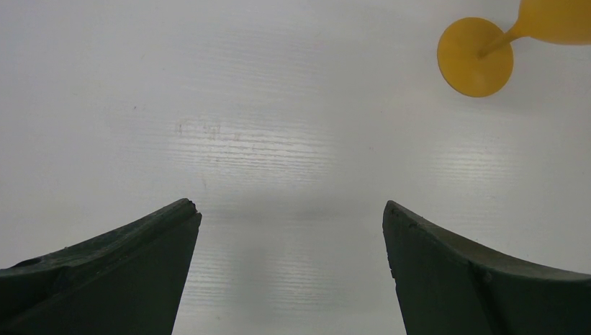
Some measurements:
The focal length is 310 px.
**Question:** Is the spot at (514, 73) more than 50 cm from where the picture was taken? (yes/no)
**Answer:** No

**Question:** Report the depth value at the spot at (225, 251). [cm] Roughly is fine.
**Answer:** Its depth is about 25 cm.

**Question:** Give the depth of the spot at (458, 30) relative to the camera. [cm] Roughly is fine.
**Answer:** 28 cm or so.

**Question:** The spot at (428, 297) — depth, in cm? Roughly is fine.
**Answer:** Somewhere near 9 cm.

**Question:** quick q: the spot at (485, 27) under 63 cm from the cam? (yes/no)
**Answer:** Yes

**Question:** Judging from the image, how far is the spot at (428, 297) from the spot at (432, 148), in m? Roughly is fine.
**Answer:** Estimated: 0.21 m.

